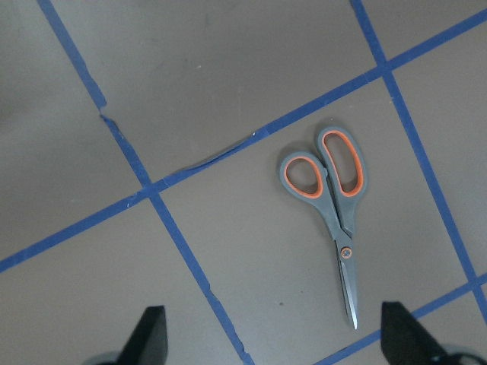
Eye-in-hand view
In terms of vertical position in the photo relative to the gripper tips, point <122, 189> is further up.
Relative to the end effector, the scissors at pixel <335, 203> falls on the right.
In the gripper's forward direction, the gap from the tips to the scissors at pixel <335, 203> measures 0.174 metres.
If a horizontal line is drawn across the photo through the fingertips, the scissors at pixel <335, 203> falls above it.
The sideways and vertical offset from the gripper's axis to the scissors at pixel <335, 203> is 0.073 metres right and 0.023 metres up.
